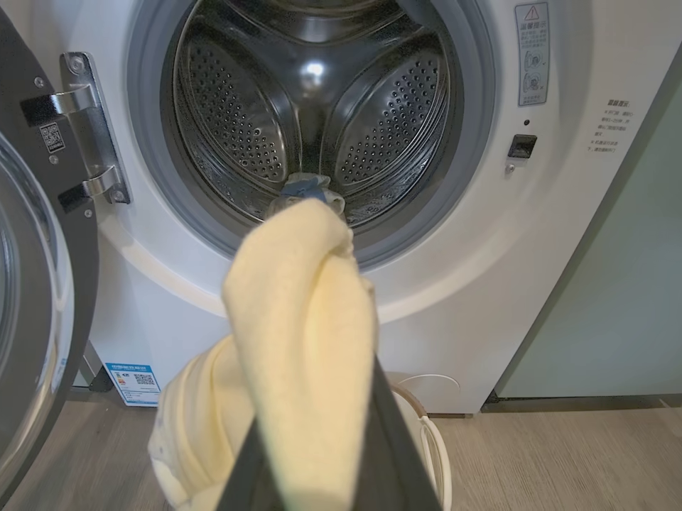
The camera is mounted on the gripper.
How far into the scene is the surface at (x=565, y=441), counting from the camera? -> Around 60.9 cm.
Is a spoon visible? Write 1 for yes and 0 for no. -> 0
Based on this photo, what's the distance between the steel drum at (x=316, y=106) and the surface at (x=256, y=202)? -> 14.6 cm or so.
